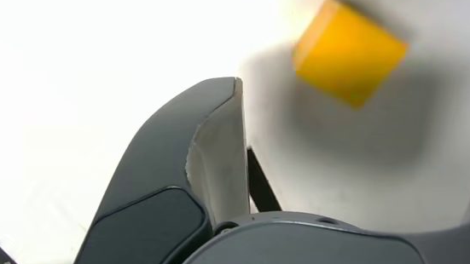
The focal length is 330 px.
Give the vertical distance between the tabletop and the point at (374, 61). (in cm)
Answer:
Its height is 4.0 cm.
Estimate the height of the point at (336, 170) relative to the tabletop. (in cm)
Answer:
It's 0.0 cm up.
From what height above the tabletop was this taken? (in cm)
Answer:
The camera is at 20.2 cm.
